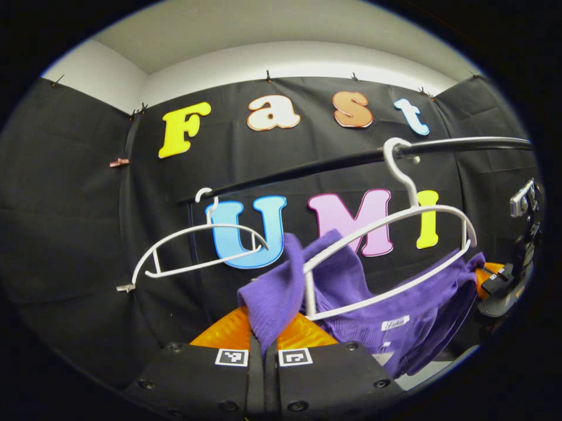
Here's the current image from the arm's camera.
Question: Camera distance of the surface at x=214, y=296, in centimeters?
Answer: 70.6

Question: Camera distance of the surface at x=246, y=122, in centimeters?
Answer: 75.4

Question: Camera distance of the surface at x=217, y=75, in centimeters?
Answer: 82.8

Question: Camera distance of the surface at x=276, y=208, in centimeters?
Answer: 71.9

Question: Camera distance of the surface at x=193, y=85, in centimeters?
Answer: 83.9

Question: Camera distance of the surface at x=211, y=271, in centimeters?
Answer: 70.9

